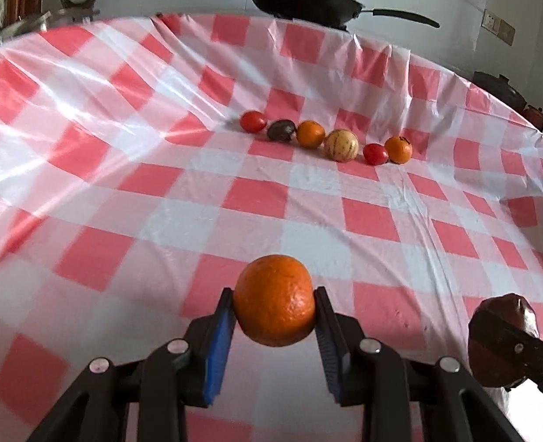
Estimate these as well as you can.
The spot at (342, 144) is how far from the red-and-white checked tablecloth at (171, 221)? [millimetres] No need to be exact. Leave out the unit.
222

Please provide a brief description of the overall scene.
A robotic gripper holds a round, orange-red fruit above a table covered with a checked cloth. Several small round items lie in a loose row farther back on the table, and a dark, round, wrinkled object is visible at the right edge. Part of a dark, rounded object with a handle appears at the top of the view.

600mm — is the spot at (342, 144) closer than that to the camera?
Yes

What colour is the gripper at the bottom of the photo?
The gripper is black.

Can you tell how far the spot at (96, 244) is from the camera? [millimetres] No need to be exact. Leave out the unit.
183

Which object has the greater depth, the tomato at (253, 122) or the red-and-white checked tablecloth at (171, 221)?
tomato

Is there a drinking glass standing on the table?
No, there is no drinking glass on the table.

